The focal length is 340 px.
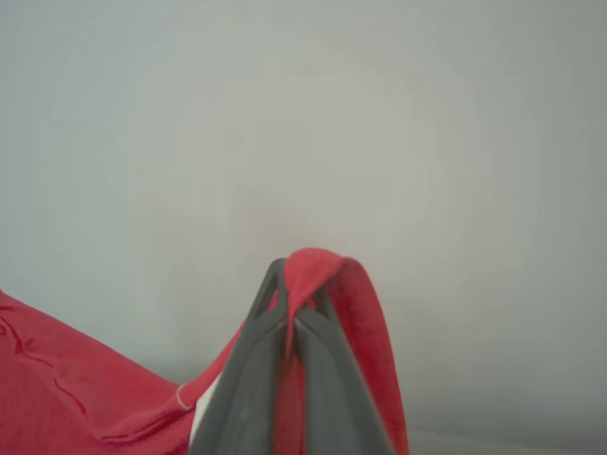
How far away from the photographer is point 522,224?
0.331m

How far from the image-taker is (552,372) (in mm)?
359

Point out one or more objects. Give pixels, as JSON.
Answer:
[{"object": "garment", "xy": [39, 384]}]

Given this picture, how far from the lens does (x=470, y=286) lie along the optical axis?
37.5cm

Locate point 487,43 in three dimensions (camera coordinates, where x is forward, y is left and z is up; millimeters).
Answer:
(302, -162, 161)

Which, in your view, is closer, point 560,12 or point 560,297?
point 560,12

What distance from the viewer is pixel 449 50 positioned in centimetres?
31.7

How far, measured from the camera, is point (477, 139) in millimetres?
324

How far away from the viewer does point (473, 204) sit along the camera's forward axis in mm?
343

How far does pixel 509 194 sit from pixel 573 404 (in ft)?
0.870

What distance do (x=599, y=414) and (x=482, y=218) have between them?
27.3 centimetres

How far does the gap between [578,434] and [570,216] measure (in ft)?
0.905

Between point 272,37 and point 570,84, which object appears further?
point 272,37

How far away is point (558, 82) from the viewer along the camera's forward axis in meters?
0.287

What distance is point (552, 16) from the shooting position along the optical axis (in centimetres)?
27.6

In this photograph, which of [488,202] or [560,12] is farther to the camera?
[488,202]

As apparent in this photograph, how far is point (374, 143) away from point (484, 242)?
0.517 ft

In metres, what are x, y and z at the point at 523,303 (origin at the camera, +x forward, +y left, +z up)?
(0.354, -0.241, -0.083)
